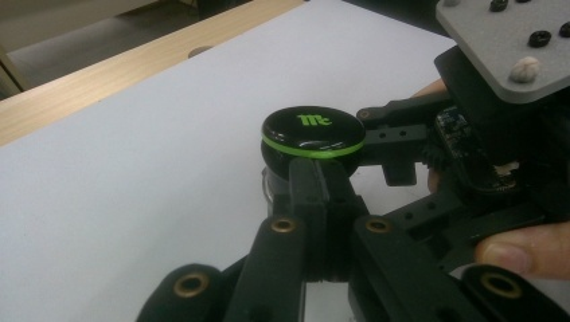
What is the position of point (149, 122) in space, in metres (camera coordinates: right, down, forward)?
(-0.128, -0.036, 0.274)

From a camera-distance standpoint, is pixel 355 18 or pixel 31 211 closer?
pixel 31 211

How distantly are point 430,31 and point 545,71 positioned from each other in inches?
17.68

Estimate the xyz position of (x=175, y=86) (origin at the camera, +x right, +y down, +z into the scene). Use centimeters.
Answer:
(-11.8, -8.1, 31.3)

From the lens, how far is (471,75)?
0.10 m

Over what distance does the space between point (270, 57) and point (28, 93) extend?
0.912ft

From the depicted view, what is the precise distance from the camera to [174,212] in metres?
0.21

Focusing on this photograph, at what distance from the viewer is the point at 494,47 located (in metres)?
0.08

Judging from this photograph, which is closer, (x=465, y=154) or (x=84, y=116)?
(x=465, y=154)

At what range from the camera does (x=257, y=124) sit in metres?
0.28

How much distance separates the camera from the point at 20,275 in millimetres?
181

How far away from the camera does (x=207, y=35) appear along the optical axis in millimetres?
432

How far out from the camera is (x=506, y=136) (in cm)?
9.1

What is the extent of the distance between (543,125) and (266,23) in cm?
40.2

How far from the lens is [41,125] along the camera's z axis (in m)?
0.29

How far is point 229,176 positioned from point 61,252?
123 mm

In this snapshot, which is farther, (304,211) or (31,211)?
(31,211)
